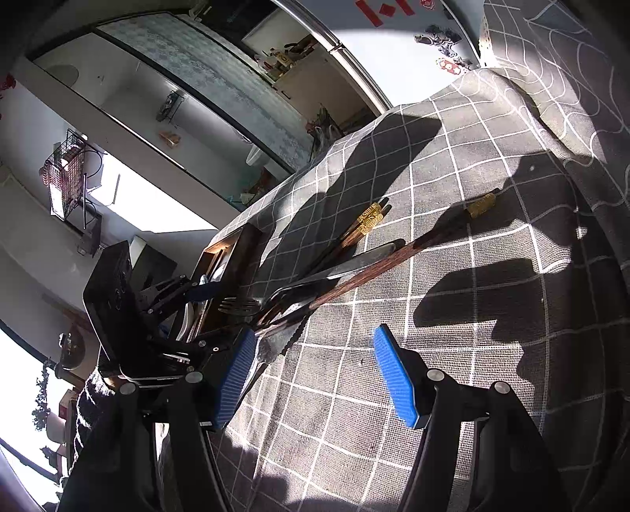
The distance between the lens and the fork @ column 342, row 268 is 0.19 m.
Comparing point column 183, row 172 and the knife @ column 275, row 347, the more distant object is point column 183, row 172.
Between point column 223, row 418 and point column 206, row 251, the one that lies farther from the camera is point column 206, row 251.
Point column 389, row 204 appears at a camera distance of 0.19 m.
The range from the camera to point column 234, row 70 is 1.29 m.
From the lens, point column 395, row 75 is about 0.52 m away.
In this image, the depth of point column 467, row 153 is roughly 0.15 m.
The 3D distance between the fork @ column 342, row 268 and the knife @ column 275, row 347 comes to 0.09 m.
